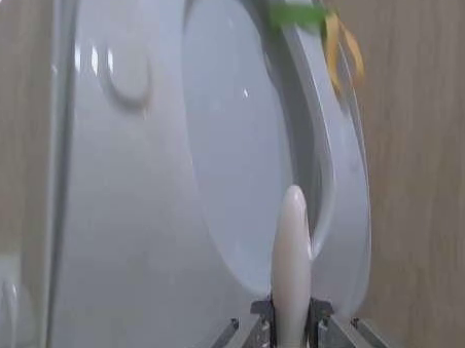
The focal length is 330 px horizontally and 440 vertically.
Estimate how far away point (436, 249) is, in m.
0.723
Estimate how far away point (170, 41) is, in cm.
27.0
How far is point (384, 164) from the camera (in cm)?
81.1
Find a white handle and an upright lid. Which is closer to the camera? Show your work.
White handle: at (290, 255), depth ~ 18.5 cm
Upright lid: at (150, 183), depth ~ 23.0 cm
Depths: 18.5 < 23.0
Closer to the camera: white handle
